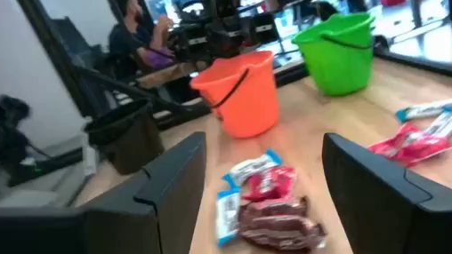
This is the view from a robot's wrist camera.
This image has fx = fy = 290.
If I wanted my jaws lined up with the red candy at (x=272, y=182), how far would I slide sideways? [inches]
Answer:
right by 1.0 in
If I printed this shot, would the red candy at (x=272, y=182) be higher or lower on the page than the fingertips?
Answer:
lower
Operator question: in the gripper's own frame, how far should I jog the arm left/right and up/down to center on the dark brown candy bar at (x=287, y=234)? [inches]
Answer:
right by 1.3 in and down by 6.8 in
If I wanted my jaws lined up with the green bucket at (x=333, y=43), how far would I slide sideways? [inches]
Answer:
right by 5.7 in
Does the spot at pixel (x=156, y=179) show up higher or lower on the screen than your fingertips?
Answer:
lower
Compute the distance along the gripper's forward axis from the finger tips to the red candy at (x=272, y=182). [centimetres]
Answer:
21.6 cm
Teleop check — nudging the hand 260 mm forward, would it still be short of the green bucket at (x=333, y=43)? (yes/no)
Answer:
yes
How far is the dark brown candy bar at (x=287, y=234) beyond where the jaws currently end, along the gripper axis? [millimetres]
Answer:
128 mm
